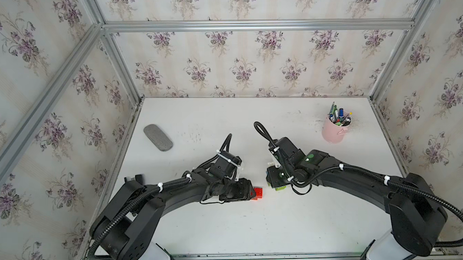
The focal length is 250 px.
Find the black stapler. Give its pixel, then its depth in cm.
(137, 177), 92.8 cm
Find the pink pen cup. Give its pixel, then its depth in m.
(332, 133), 0.995 m
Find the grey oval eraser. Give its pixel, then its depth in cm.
(152, 131), 105.4 cm
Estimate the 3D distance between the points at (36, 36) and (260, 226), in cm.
85.9
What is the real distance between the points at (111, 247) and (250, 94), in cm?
92.5
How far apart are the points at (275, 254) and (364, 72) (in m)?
0.875
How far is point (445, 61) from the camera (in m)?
0.860
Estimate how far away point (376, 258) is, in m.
0.618
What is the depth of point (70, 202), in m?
0.804
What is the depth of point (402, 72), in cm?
107.2
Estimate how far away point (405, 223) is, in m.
0.446
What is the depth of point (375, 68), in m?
1.145
